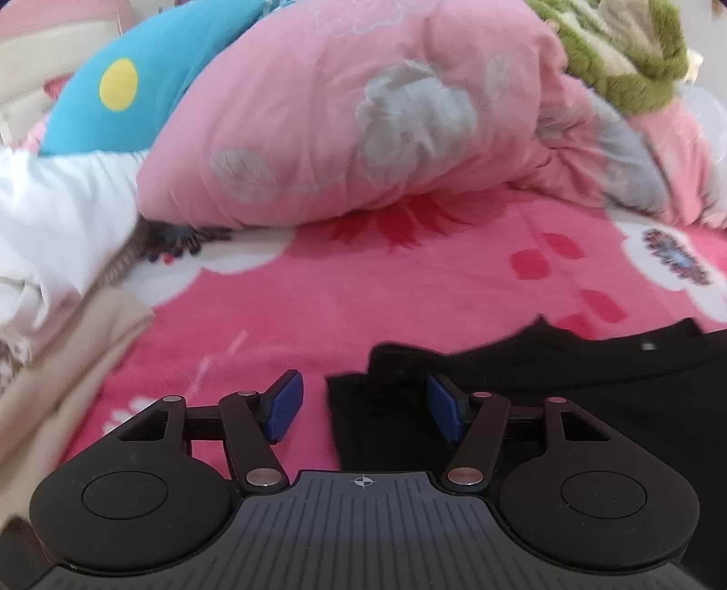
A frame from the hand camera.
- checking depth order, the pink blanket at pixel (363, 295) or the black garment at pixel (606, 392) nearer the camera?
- The black garment sits closer.
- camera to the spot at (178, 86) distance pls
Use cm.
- Roughly 22.7 cm from the viewpoint.
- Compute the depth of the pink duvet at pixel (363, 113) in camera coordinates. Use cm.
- It's 20.6 cm away.
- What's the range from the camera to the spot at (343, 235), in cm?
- It's about 29.0 cm away.
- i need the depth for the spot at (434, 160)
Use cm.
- Close to 23.9 cm.
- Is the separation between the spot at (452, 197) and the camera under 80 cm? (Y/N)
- Y
